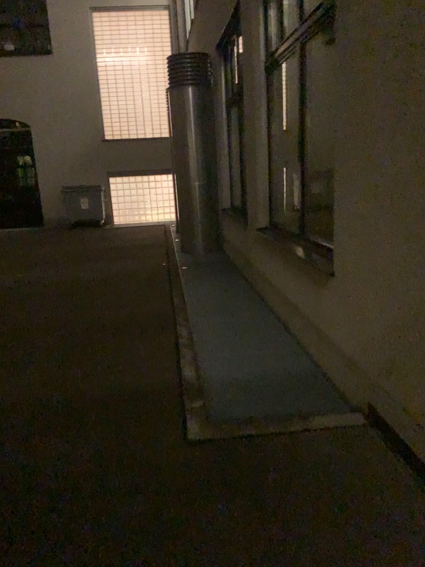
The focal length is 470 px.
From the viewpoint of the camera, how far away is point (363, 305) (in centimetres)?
276

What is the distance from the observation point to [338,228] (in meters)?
3.06

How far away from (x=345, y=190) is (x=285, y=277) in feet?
5.31

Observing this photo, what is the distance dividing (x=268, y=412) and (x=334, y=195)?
1.48m

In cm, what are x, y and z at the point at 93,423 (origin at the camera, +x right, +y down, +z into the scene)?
(-77, 95, 306)

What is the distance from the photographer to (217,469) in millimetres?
2486

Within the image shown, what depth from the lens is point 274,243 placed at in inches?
191

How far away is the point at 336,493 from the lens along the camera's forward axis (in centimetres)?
225

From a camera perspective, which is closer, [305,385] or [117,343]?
[305,385]

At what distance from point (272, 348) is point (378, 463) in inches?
67.0

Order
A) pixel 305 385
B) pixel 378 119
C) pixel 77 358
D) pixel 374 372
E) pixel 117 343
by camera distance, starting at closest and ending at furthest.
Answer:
pixel 378 119
pixel 374 372
pixel 305 385
pixel 77 358
pixel 117 343

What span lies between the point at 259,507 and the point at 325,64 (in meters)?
4.00

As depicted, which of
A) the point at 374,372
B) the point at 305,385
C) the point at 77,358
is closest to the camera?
the point at 374,372

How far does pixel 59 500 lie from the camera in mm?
2357

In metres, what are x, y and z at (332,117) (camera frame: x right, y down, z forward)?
(1.12, -1.49, 4.37)

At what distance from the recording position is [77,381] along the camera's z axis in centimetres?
372

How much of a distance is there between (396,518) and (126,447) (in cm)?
148

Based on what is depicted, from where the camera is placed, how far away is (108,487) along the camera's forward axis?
2.43 m

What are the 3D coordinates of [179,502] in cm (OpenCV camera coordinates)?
(-16, 109, 228)

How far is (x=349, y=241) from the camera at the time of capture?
9.55 ft

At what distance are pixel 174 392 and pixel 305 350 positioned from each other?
1.22m

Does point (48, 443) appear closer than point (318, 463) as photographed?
No

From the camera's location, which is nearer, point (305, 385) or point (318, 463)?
point (318, 463)
